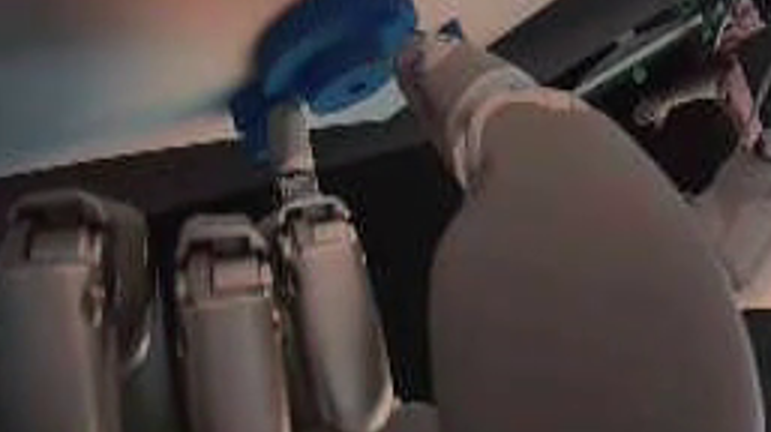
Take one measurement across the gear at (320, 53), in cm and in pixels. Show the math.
Real size: about 7.8 cm
Opposite edges: (229, 105), (413, 2)
Size in the image = sqrt((413 - 229)^2 + (105 - 2)^2) = 211 px
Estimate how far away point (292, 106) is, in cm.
14.4
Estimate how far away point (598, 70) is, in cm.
144.0
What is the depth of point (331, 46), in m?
0.129
